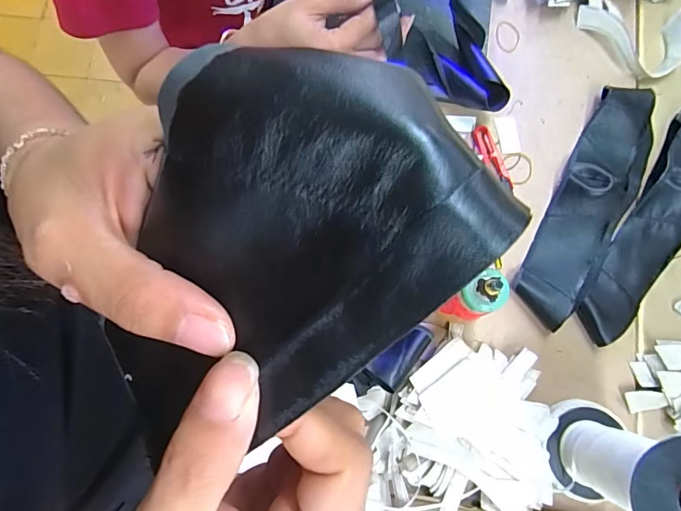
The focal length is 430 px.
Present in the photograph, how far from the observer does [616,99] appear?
57.6cm

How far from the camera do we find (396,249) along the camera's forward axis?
0.104 metres

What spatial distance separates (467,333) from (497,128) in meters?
0.285

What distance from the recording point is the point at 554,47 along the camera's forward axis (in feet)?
2.047

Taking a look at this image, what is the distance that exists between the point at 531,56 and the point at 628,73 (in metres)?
0.136

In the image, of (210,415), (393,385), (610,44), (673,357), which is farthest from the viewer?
(610,44)

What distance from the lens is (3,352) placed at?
0.186 meters

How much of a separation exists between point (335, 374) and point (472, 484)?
0.466 meters

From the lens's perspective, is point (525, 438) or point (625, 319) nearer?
point (525, 438)

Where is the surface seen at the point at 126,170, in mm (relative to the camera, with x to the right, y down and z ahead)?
(-61, -24, 124)

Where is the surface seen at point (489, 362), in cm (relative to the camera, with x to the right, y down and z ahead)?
(17.5, 12.5, 51.0)

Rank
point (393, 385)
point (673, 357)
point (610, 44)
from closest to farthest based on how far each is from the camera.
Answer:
point (393, 385)
point (673, 357)
point (610, 44)

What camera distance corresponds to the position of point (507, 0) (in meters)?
0.630

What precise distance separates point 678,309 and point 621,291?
7.9 centimetres

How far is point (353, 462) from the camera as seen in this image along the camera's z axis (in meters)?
0.124

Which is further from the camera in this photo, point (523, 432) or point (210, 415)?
point (523, 432)

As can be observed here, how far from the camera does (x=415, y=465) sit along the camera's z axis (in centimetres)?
50.2

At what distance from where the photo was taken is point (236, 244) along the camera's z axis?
0.400 feet

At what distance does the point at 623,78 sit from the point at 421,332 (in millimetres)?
471

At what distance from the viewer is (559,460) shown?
0.506 metres

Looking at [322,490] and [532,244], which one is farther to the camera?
[532,244]

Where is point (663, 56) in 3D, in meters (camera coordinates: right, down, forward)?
(0.453, -0.279, 0.606)

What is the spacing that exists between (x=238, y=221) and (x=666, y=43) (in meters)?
0.756
